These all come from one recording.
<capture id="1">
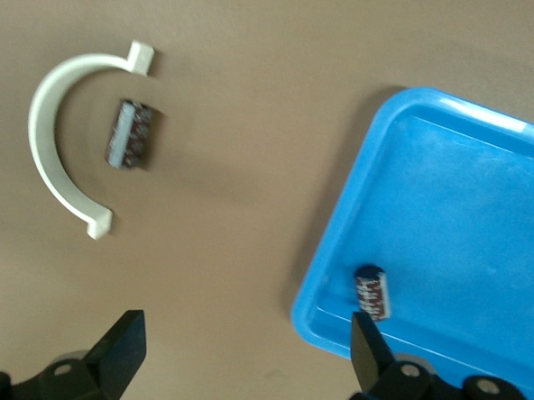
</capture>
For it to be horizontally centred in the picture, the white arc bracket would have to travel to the right.
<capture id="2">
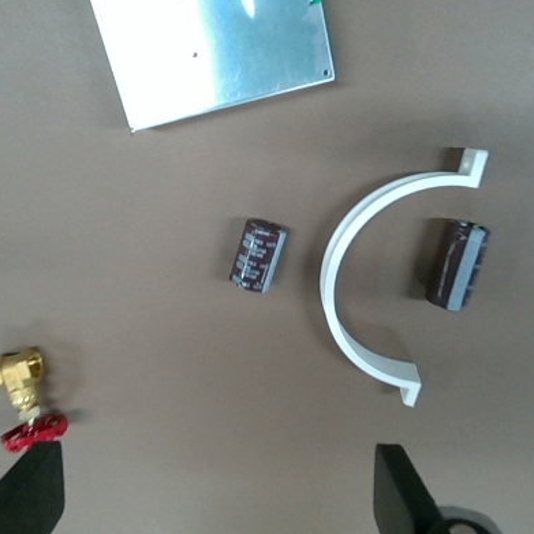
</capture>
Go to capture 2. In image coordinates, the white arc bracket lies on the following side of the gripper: right.
